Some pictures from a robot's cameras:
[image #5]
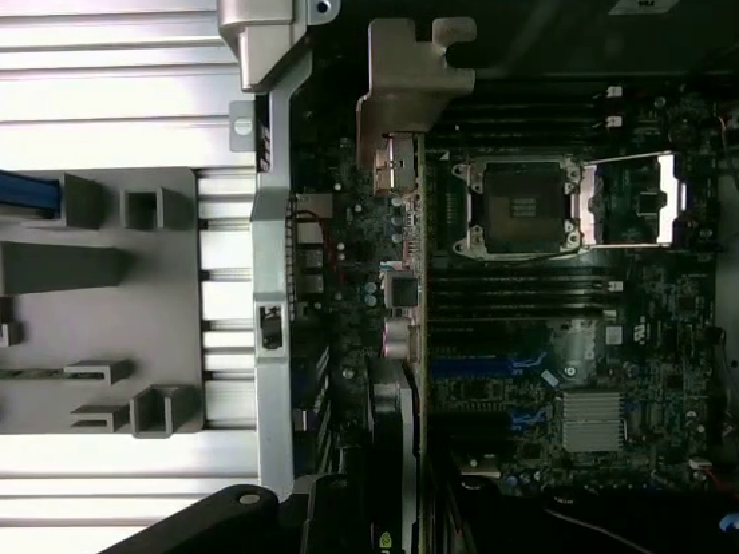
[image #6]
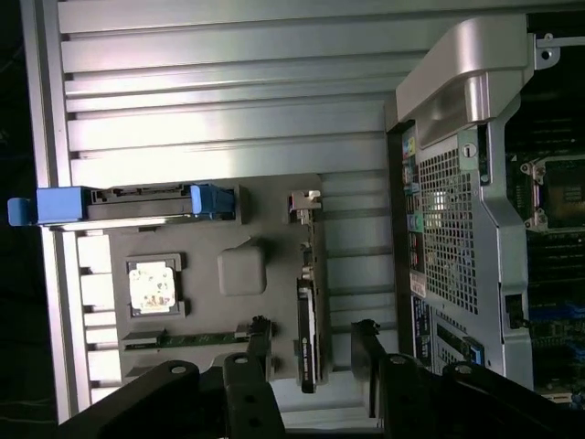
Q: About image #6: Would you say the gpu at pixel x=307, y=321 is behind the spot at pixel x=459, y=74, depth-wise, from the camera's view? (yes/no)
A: Yes
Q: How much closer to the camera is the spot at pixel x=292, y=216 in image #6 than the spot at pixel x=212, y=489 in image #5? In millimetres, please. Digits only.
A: 81
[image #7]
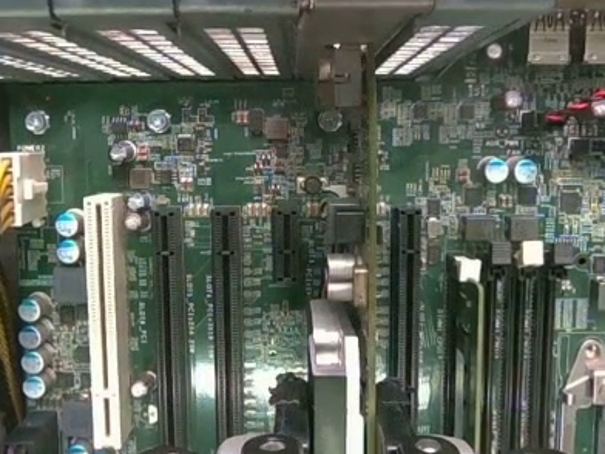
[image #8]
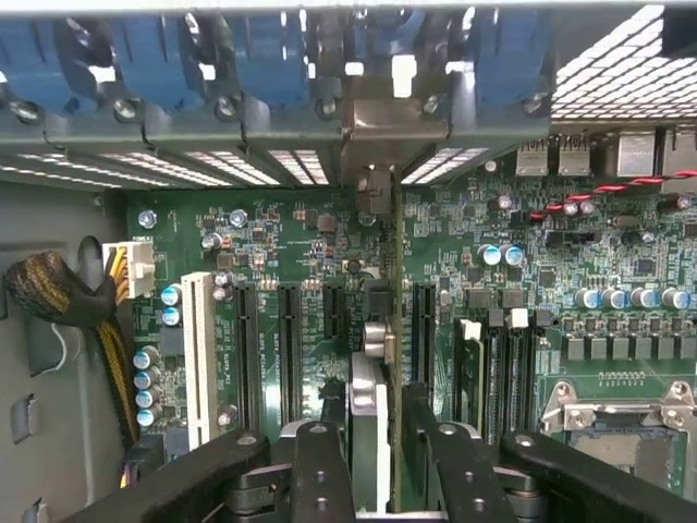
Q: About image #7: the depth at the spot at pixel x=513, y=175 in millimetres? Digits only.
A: 201
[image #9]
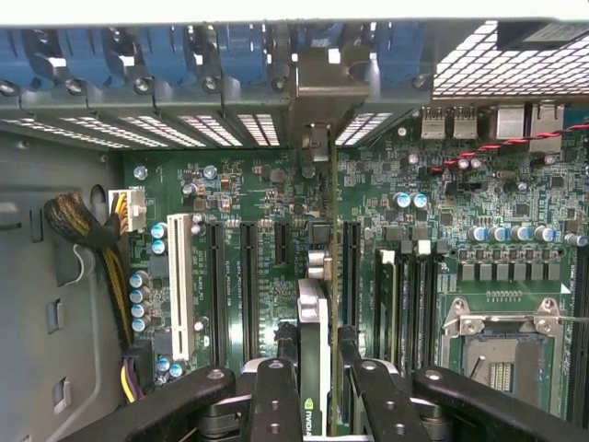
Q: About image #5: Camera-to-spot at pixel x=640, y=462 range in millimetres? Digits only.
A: 391
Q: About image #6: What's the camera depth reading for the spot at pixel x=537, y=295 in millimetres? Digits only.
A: 352
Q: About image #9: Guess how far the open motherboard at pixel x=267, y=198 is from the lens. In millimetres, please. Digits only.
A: 217
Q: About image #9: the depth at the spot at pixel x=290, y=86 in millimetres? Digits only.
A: 107
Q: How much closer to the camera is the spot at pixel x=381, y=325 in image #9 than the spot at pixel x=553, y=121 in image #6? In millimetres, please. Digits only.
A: 126
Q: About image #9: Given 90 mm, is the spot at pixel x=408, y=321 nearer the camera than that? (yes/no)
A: No
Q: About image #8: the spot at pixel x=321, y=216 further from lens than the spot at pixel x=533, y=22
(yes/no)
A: Yes
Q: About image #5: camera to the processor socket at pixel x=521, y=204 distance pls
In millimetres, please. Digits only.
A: 384
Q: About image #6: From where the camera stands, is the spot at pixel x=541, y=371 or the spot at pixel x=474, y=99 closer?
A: spot at pixel x=474, y=99
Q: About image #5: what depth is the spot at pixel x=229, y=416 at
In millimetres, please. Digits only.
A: 414
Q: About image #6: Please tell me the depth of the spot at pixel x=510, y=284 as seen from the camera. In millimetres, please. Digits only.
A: 203
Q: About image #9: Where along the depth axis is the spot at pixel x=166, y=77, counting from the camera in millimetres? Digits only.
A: 99
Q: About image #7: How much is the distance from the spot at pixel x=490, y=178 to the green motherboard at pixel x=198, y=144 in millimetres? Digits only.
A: 99
